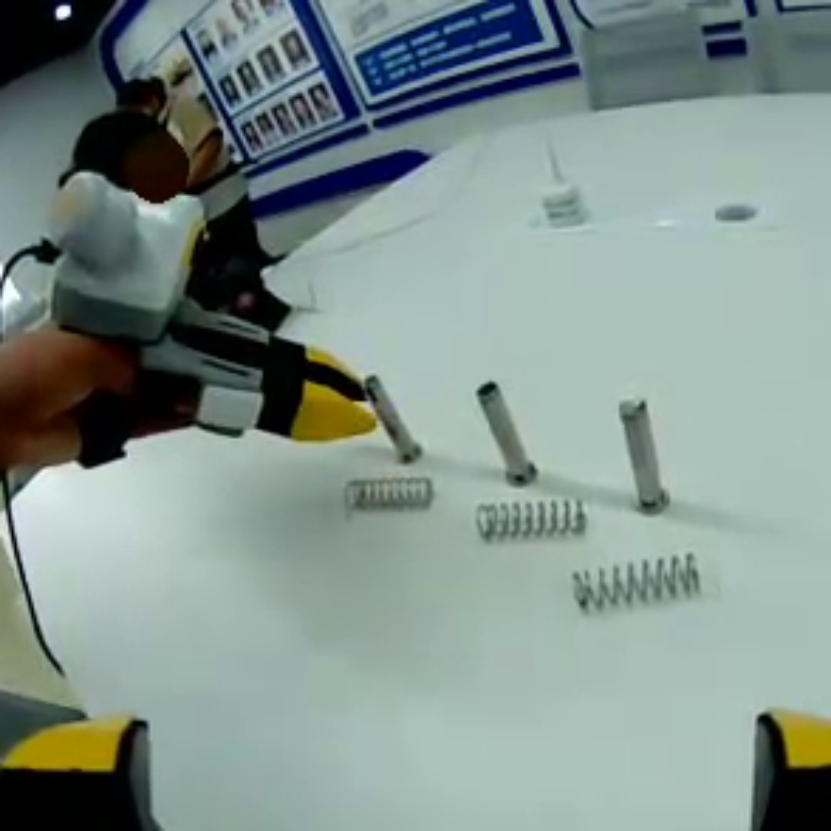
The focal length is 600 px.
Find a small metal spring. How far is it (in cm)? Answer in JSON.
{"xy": [521, 515], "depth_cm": 28.4}
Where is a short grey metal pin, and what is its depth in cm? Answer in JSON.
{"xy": [634, 416], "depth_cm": 23.0}
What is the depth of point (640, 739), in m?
0.18
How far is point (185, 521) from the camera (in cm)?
40.4
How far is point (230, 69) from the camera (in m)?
2.84
